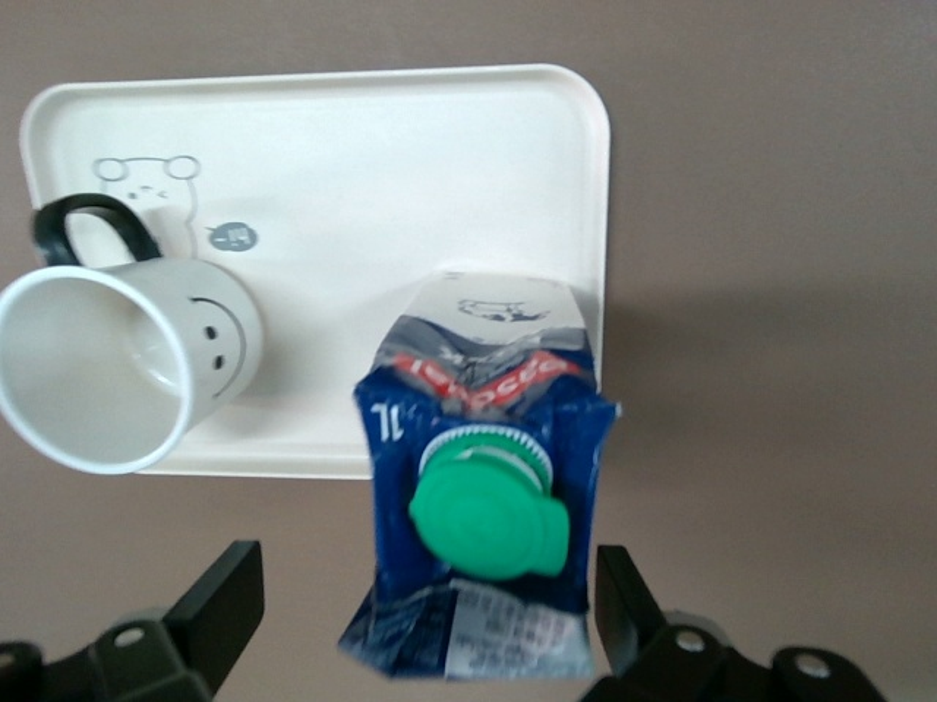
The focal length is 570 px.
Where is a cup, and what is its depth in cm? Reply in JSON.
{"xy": [122, 354], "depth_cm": 31.3}
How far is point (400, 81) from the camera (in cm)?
28.8
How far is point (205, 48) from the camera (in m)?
0.293
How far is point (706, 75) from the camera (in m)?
0.277
